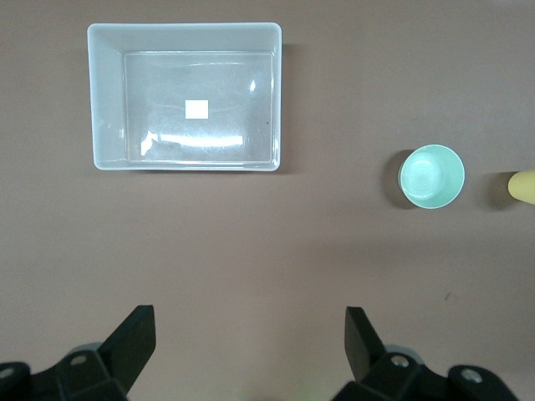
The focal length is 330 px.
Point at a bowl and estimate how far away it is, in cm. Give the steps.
Pixel: (431, 176)
Edges: (410, 154), (455, 199)
Apparent size = √((455 - 410)² + (199 - 154)²) = 64 px
Physical size ≈ 11.9 cm
Distance from the camera = focal length × physical size / apparent size = 330 × 11.9 / 64 = 61.4 cm
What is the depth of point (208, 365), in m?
0.687
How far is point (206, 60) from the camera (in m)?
0.624
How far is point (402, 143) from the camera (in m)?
0.637
